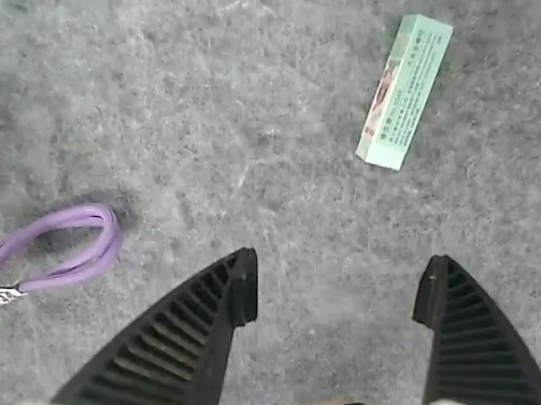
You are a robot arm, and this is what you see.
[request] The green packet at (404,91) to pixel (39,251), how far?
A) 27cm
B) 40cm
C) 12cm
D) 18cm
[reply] D) 18cm
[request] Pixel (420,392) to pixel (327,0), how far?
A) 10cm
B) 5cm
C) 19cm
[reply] C) 19cm
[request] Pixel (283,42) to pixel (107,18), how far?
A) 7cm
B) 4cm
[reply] A) 7cm
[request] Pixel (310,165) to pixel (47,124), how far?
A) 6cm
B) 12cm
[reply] B) 12cm
